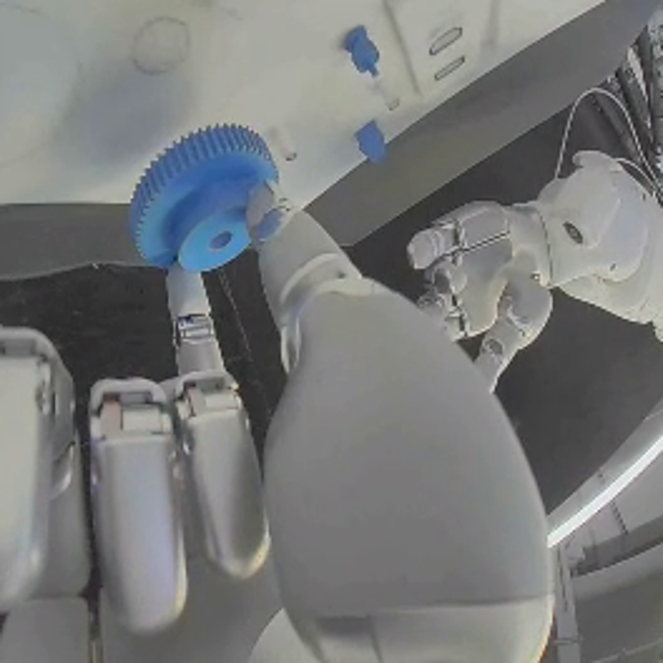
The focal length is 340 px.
Operator: Along the viewing direction, how far away is the surface at (408, 156)?
Robot: Somewhere near 15.7 inches.
Operator: Which is farther from the spot the photo was taken from, the surface at (277, 21) or the surface at (428, 56)?
Robot: The surface at (428, 56) lies farther out.
Operator: Tell me which of the surface at (74, 169) and the surface at (297, 61) is more distant from the lens.
Robot: I think the surface at (297, 61).
Operator: Need depth of the surface at (277, 41) from the camera.
Robot: Roughly 5.3 inches from the viewpoint.
Operator: please estimate depth for the surface at (189, 119)
Robot: 5.9 inches from the camera.
